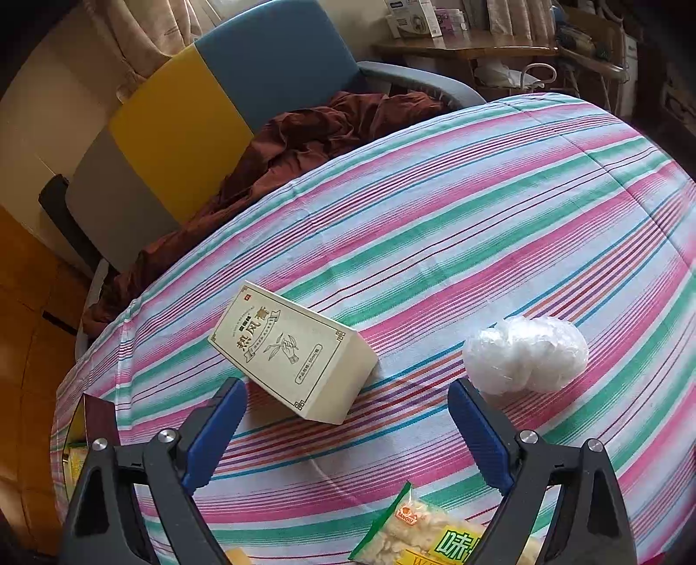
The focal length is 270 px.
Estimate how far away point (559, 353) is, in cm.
9.7
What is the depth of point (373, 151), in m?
0.28
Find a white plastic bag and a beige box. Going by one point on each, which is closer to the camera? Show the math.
White plastic bag: at (540, 353), depth: about 10.1 cm
Beige box: at (308, 360), depth: about 13.1 cm
Comparison: 10.1 < 13.1
Closer to the camera: white plastic bag
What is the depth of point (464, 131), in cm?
24.7
